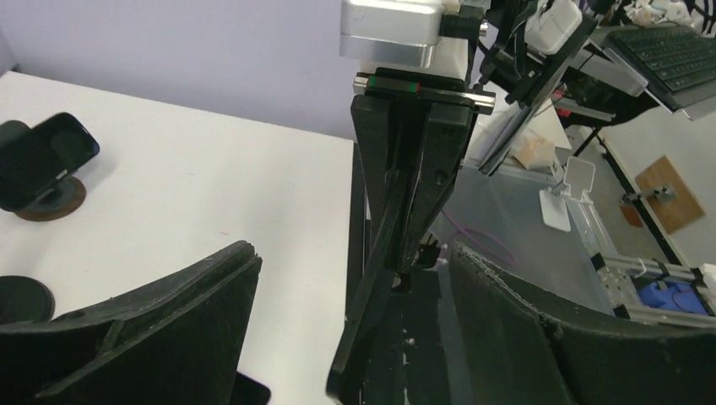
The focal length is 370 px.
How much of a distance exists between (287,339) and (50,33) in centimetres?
74.1

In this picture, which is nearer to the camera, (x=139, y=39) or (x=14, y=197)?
(x=14, y=197)

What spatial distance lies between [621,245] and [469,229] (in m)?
1.753

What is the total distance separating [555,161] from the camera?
102.2 centimetres

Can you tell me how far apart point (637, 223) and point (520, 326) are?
2.663 metres

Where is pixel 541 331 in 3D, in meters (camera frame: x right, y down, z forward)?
(0.033, 0.023, 0.068)

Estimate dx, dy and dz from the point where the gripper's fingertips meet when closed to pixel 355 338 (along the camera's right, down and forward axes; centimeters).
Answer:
(0.1, 5.3, 4.1)

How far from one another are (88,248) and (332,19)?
55.0 centimetres

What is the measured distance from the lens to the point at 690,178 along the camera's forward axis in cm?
202.4

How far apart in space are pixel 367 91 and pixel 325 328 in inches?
17.07

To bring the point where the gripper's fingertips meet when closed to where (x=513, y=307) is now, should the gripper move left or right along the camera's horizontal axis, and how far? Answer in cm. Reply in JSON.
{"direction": "right", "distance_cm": 3.8}

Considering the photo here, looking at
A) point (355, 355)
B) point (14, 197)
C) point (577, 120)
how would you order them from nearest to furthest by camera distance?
point (355, 355) < point (14, 197) < point (577, 120)

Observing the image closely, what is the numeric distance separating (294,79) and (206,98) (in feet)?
0.674

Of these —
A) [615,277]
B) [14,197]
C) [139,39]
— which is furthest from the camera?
[615,277]

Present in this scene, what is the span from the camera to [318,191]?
0.721m

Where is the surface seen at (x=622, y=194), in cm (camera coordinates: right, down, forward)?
(167.8, -7.9, 234.2)

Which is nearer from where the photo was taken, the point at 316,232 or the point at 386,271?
the point at 386,271

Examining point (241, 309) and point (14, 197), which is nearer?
point (241, 309)

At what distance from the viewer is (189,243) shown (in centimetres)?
58.3

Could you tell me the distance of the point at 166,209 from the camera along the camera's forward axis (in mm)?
611

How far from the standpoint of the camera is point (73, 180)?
59.1 centimetres

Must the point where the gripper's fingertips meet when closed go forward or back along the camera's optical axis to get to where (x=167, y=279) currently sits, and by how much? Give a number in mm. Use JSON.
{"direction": "back", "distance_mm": 50}

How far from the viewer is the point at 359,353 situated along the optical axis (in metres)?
0.195

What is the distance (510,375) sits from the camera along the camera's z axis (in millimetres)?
83

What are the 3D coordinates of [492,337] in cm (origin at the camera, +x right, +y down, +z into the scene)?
(3.4, 3.4, 9.4)

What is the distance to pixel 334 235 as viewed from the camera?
0.664 meters

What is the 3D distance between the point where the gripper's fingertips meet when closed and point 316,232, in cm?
51.6
